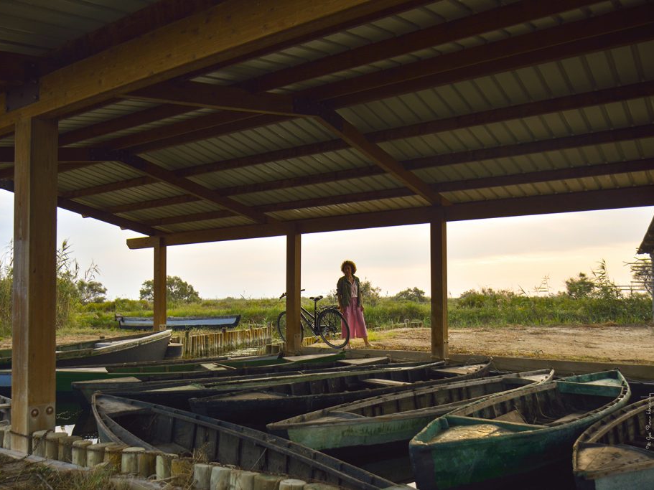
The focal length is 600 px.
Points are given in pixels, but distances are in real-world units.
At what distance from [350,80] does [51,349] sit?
13.4 ft

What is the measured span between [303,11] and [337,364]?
5802mm

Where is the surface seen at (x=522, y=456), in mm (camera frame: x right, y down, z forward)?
(1437, 1560, 4457)

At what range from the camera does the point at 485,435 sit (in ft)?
14.2

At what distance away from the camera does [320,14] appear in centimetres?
341

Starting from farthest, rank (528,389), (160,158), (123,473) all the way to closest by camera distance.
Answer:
(160,158)
(528,389)
(123,473)

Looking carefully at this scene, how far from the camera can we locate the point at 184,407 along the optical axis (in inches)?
236

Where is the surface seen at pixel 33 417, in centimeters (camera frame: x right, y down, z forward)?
(-246, 144, 496)

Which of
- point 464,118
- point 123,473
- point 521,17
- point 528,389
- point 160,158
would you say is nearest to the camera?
point 123,473

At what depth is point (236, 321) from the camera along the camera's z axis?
18.3m

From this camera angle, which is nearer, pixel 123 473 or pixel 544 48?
pixel 123 473

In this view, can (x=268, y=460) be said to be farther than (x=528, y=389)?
No

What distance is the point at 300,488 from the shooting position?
328 centimetres

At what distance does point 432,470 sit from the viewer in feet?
13.1

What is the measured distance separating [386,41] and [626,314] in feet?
51.8

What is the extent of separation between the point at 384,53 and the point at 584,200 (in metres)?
4.65

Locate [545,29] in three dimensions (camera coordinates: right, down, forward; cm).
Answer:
(193, -190, 533)

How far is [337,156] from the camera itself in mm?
8960

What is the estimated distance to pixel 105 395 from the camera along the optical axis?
18.2 feet

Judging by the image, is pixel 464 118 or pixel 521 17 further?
pixel 464 118

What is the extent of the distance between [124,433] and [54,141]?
2.65 meters

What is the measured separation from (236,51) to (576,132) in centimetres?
516

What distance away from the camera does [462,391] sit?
22.0 ft
